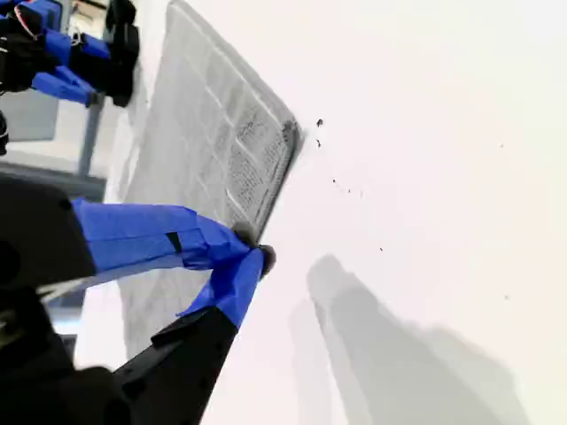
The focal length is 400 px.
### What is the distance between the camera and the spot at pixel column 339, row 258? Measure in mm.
~148 mm.

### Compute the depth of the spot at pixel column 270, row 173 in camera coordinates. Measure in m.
~0.194 m.

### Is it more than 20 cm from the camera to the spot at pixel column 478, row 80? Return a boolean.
False

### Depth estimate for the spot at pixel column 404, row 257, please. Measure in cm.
~12.3 cm.

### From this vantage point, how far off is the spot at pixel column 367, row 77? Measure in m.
~0.148 m.

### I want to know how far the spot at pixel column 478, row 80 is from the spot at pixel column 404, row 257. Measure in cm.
~5.4 cm.

